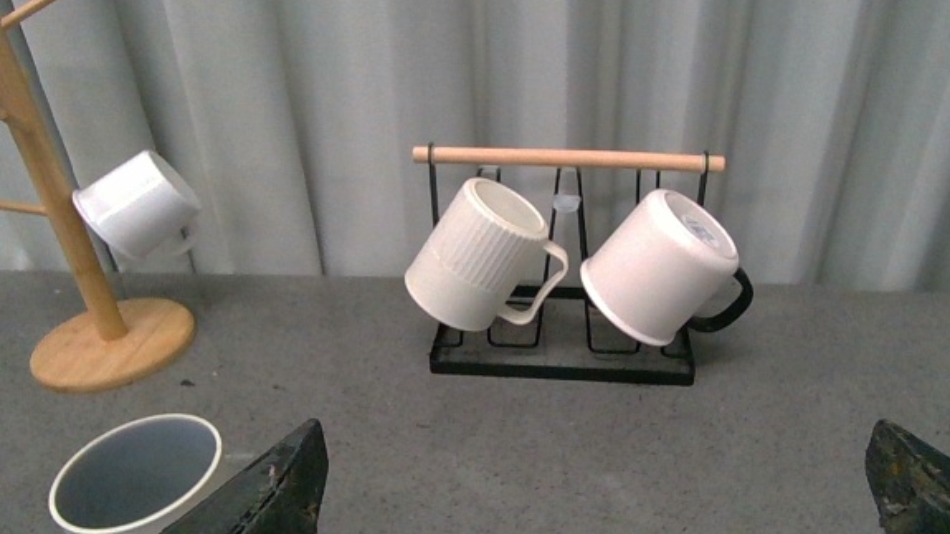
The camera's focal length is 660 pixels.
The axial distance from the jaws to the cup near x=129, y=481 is 19.4 cm.
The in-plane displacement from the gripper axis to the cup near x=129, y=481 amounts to 24.0 cm left and 21.5 cm down.
